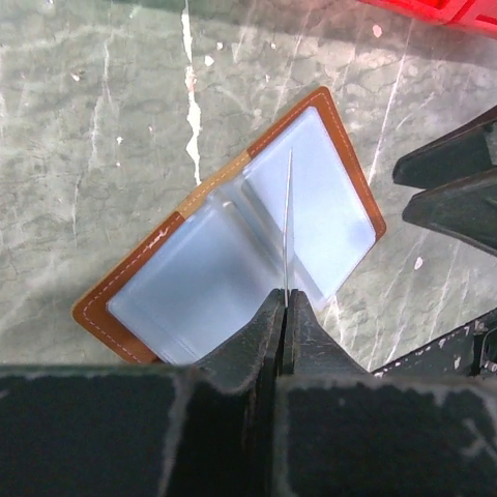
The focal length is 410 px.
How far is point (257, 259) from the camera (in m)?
0.198
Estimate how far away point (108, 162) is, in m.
0.157
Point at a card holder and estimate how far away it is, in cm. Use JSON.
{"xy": [173, 304], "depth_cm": 17.1}
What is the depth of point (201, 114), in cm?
17.7
